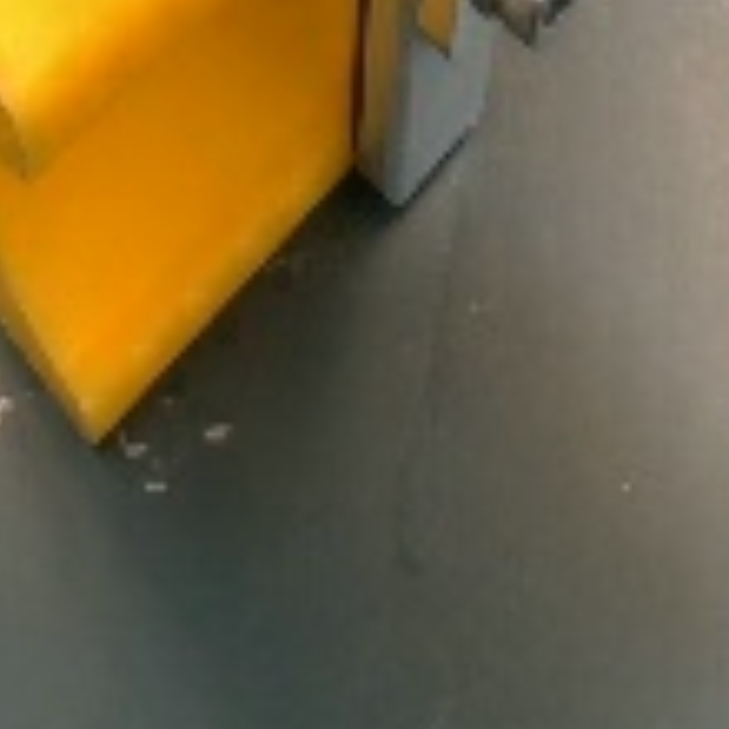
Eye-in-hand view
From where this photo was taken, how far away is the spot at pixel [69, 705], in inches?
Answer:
4.5
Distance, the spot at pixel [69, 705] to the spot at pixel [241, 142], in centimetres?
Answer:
5.0
